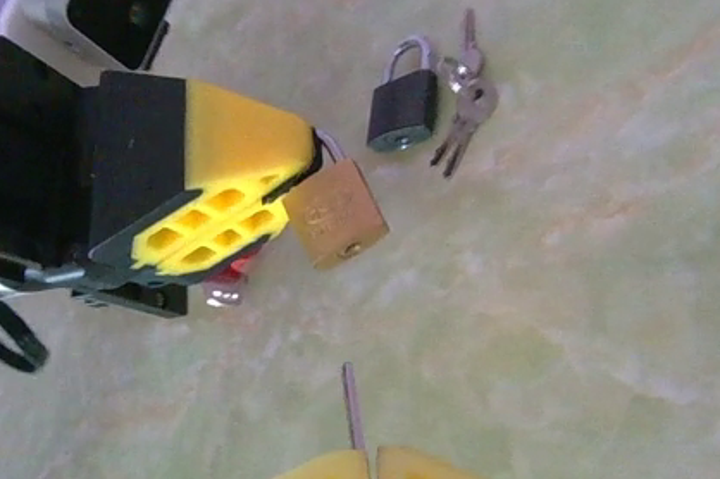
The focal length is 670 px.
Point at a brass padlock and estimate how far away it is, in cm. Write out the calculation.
Pixel: (336, 216)
Endpoints: (290, 215), (362, 179)
Apparent size = sqrt((362 - 290)**2 + (215 - 179)**2) = 80 px
Physical size ~ 2.5 cm
Distance from the camera = focal length * physical size / apparent size = 670 * 2.5 / 80 = 20.9 cm
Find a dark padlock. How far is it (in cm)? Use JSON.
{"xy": [402, 111], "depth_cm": 27.8}
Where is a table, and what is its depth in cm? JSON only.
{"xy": [700, 152], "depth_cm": 19.6}
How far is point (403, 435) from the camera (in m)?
0.236
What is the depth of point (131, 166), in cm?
19.3
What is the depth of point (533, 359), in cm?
21.1
